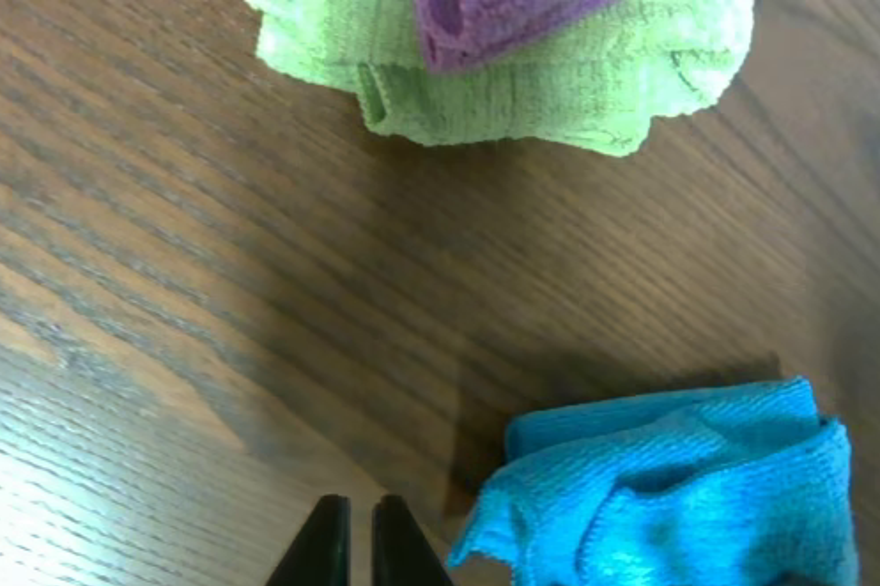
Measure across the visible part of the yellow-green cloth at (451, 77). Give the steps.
True size ≈ 15.2 cm
Edges: (300, 77), (732, 77)
Size in the image = 732 − 300 = 432 px
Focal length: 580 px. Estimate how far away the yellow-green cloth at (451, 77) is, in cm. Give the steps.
Distance = focal length × true size ÷ size in the image = 580 × 15.2 ÷ 432 = 20.4 cm
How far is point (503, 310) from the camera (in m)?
0.22
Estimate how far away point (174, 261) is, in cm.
18.4
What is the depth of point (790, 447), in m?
0.20
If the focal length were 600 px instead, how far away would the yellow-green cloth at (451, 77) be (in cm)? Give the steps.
Distance = focal length × true size ÷ size in the image = 600 × 15.2 ÷ 432 = 21.1 cm
